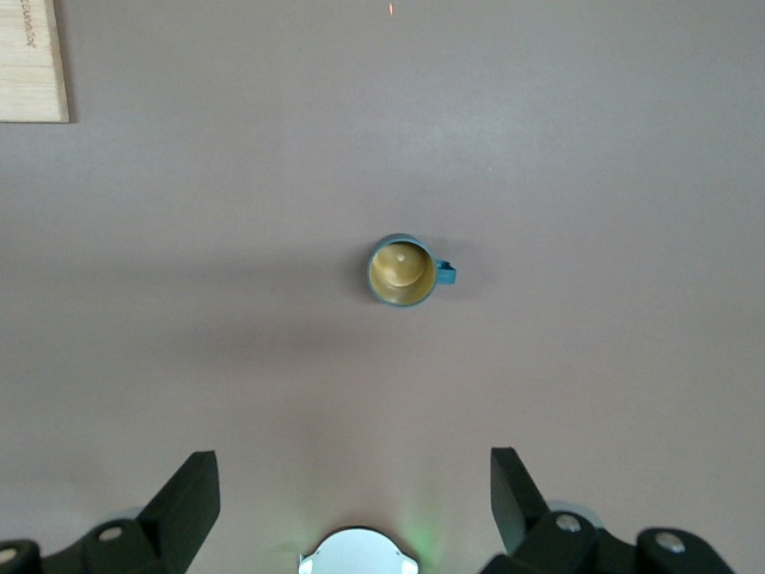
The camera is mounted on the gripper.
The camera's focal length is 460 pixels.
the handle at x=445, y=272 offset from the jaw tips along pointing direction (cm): 41.5
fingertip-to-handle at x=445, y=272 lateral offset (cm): 8.8 to the right
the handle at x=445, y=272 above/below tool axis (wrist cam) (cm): 3.3 up
